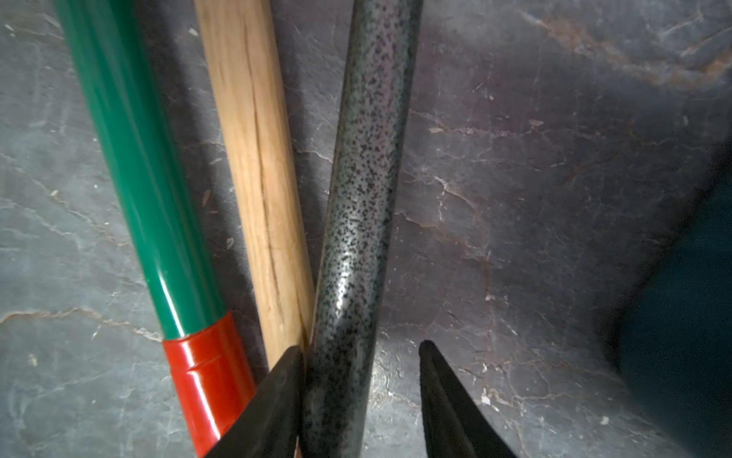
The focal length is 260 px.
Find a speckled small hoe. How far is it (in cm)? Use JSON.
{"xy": [384, 23], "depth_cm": 7.5}
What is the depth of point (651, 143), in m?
0.12
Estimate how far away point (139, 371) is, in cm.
11.9
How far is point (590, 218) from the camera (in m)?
0.12
